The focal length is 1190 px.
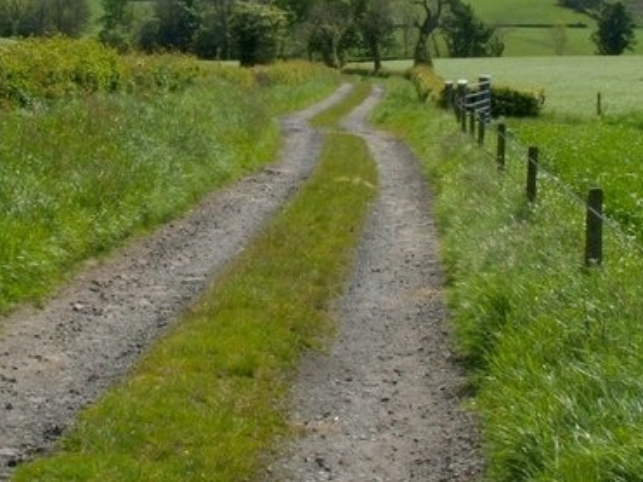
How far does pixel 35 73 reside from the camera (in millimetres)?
23335

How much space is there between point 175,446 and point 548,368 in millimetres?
2625

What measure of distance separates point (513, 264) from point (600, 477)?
5.51 meters

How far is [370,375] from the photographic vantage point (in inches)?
399

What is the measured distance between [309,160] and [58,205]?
14.1m

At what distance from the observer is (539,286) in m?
10.2

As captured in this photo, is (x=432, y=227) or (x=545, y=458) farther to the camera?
(x=432, y=227)

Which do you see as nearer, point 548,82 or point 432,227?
point 432,227

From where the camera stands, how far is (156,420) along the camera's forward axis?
8293mm

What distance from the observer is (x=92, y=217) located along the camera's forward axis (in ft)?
48.9

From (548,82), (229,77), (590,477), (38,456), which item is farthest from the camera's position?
(548,82)

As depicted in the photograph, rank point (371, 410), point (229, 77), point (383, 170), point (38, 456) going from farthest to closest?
point (229, 77), point (383, 170), point (371, 410), point (38, 456)

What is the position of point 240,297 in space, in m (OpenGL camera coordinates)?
(-0.82, -0.56, -12.04)

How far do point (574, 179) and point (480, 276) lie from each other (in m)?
8.75

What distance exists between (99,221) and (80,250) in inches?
49.6

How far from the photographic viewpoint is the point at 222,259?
48.7ft

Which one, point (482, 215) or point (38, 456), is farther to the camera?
point (482, 215)

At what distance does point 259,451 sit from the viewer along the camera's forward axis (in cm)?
793

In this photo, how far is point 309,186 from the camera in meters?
22.1

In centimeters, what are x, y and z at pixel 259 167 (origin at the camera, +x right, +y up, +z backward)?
(-135, 160, -2580)

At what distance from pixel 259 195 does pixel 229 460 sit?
13.8 meters

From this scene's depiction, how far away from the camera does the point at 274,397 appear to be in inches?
361

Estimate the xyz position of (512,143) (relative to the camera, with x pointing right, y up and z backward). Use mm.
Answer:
(3781, 1940, -23440)
